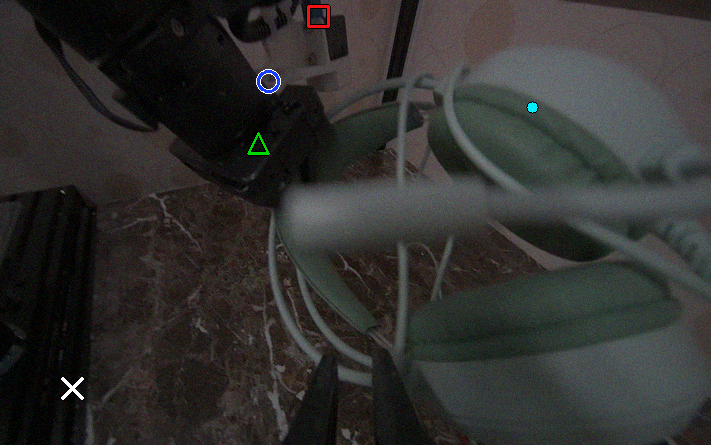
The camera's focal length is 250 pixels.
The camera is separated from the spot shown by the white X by 0.270 m.
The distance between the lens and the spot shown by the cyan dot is 0.083 m.
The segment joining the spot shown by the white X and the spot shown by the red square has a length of 0.422 m.
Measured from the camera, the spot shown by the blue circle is 0.150 m away.
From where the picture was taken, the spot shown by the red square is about 0.176 m away.
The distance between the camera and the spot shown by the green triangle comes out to 0.137 m.
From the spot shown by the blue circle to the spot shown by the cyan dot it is 0.137 m.
